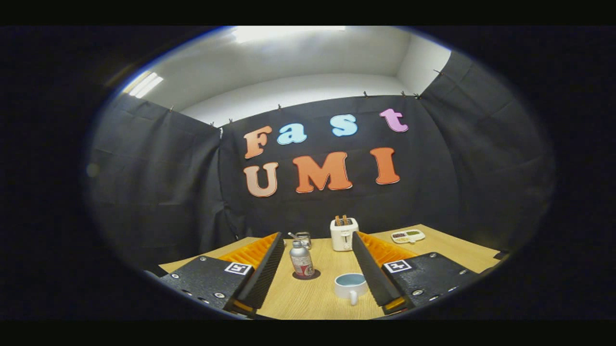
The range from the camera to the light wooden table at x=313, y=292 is 36.8 centimetres.
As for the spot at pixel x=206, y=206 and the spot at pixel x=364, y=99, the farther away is the spot at pixel x=206, y=206.
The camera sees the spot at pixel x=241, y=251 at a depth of 10.0 centimetres.
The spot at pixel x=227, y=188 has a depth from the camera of 138.4 centimetres.
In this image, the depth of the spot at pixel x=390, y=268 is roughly 6.8 centimetres.
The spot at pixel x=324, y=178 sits 107.8 centimetres from the camera.
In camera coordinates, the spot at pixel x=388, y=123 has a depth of 96.0 centimetres.
